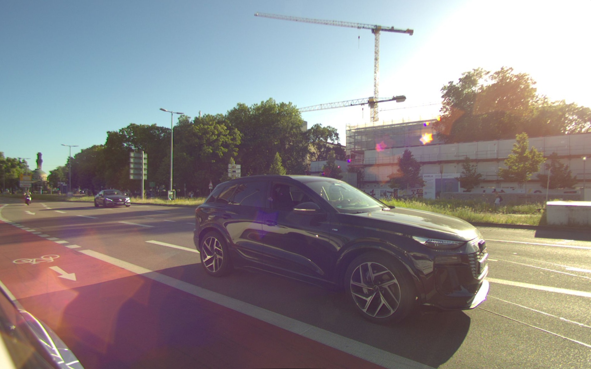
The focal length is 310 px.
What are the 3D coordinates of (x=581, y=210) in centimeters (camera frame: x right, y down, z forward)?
(895, 81, 945)

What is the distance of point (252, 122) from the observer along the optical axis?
262 feet

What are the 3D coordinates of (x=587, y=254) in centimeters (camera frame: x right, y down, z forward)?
(592, 137, 614)

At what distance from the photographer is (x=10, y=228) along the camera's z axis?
1219 cm

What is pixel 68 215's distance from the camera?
18.6 metres

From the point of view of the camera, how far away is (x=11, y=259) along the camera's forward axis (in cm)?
670

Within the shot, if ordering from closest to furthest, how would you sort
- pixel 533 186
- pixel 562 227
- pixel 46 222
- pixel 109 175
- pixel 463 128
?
pixel 562 227 < pixel 46 222 < pixel 533 186 < pixel 463 128 < pixel 109 175

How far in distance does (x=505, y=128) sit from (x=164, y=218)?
61657 millimetres

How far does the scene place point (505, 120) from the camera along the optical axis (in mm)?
53696

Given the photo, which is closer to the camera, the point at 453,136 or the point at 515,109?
the point at 515,109

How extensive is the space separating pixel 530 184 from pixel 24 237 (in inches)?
1945

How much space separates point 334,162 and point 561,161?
2833cm

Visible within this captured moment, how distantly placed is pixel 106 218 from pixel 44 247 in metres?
8.79

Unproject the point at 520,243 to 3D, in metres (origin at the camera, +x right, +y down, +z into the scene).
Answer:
(5.60, 1.43, 7.47)

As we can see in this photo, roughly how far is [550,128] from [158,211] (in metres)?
59.8

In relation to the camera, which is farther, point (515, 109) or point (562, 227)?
point (515, 109)

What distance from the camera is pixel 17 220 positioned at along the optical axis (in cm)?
1548

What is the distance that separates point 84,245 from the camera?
27.0 feet

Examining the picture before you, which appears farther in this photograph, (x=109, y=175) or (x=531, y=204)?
(x=109, y=175)

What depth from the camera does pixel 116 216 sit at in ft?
55.8

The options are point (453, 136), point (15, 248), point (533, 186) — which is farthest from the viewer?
point (453, 136)

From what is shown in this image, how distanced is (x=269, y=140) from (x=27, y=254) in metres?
68.6

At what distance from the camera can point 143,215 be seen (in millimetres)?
17398
